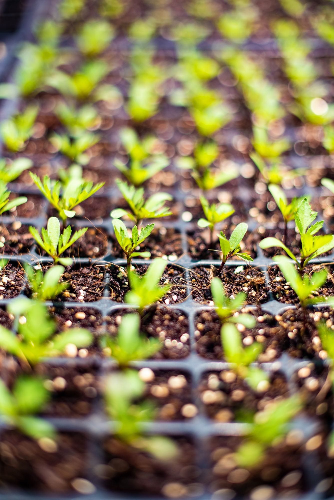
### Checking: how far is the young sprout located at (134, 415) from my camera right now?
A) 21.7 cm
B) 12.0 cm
A)

